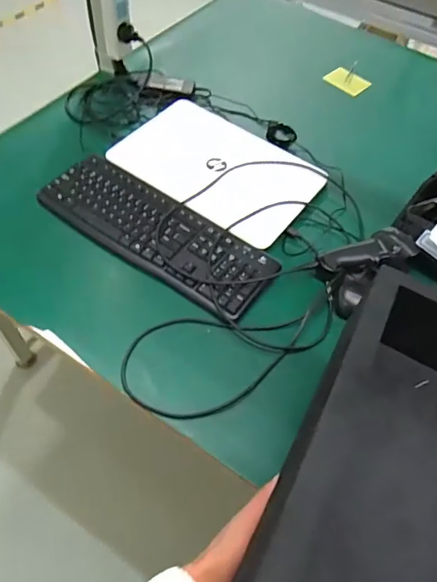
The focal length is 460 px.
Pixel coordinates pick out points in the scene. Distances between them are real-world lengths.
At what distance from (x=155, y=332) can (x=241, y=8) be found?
2.840 feet

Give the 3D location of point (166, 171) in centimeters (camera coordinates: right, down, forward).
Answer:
(-9.7, -22.6, 86.9)

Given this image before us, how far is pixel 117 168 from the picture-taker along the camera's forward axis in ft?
2.85

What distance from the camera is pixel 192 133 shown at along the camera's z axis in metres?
0.93

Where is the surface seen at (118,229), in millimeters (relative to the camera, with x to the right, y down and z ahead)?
(-173, -106, 799)

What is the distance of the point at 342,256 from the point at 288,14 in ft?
2.29

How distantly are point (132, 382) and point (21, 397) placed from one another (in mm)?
872

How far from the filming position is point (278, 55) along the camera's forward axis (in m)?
1.14

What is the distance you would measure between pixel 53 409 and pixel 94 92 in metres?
0.88

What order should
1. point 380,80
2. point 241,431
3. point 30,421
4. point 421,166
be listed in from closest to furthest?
1. point 241,431
2. point 421,166
3. point 380,80
4. point 30,421

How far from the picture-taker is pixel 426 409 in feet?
1.69

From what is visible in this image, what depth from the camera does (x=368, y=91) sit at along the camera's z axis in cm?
107.7

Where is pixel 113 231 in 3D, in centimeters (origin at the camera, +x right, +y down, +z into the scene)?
(-18.1, -10.3, 79.7)

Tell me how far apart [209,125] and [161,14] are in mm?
408

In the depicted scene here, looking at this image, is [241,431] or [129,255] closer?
[241,431]

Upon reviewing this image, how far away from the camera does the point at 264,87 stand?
3.803 feet

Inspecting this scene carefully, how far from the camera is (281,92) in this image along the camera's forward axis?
115.5cm

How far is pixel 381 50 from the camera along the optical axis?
1.06 meters

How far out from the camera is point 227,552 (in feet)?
1.38

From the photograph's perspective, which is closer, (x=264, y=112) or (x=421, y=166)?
(x=421, y=166)

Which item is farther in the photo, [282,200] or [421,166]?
[421,166]

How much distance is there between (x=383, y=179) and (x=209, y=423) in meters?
0.68

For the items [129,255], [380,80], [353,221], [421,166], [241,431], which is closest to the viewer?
[241,431]
